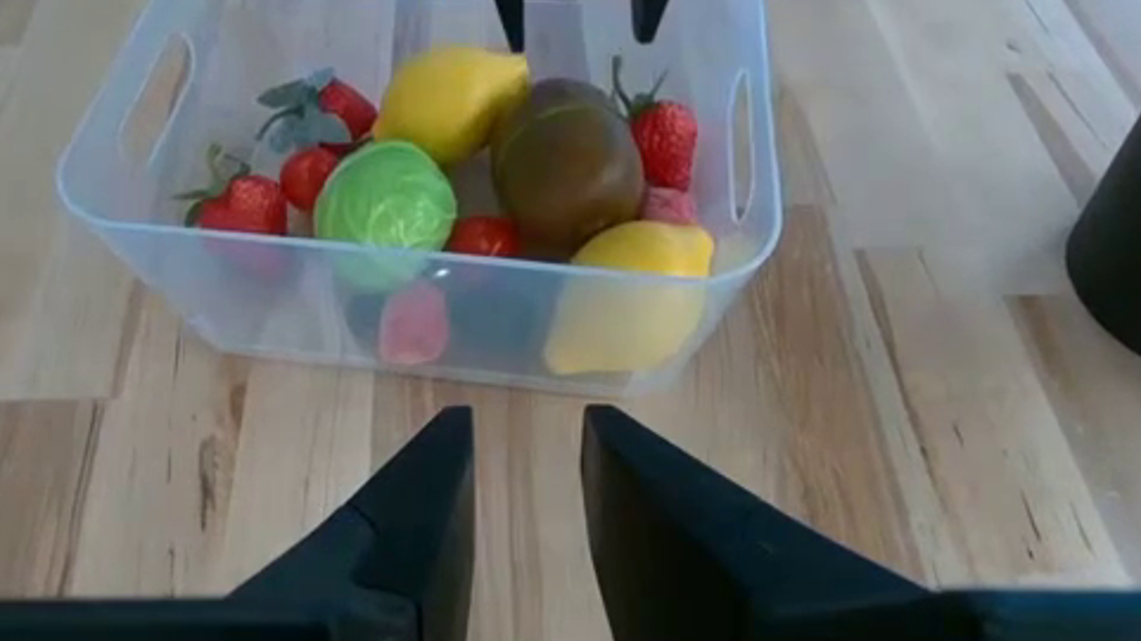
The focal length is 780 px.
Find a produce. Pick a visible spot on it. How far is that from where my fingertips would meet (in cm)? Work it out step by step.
Where the fingertips would meet: at (537, 439), depth ≈ 10.9 cm
Produce: at (459, 86), depth ≈ 28.4 cm
Forward = object depth − fingertip depth = 28.4 − 10.9 = 17.5 cm
Right of the fingertips ≈ -1.2 cm
Down from the fingertips ≈ -9.9 cm
Distance = √(forward² + right² + down²) = √(17.5² + (-1.2)² + (-9.9)²) = 20.1 cm
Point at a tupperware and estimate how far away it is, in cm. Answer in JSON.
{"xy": [264, 22], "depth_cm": 31.7}
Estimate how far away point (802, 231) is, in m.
0.293
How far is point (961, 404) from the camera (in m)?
0.253
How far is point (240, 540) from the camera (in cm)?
23.8
